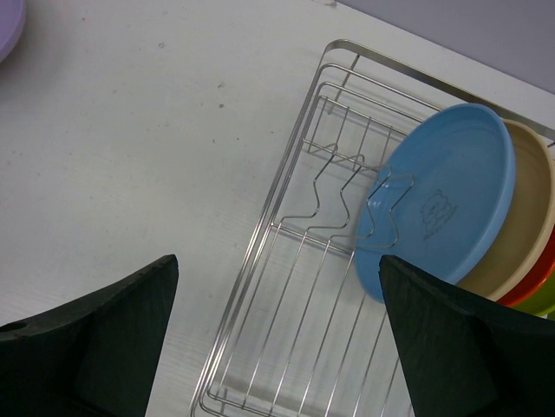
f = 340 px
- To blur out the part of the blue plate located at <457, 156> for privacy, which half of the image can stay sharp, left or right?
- Left
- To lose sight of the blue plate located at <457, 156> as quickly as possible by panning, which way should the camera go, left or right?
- Left
